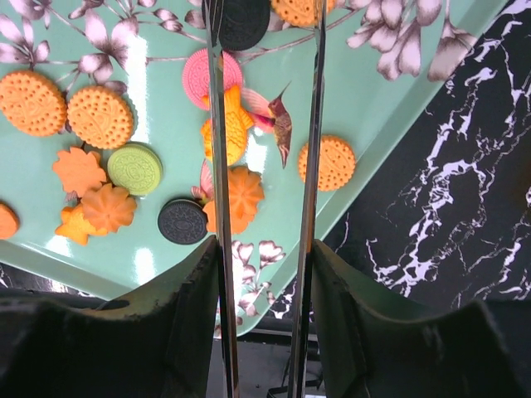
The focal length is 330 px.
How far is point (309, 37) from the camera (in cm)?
23.3
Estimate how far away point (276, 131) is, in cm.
26.4
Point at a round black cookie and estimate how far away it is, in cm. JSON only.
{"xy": [181, 221], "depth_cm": 28.8}
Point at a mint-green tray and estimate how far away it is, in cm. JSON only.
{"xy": [371, 109], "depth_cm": 25.8}
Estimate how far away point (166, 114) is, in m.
0.26
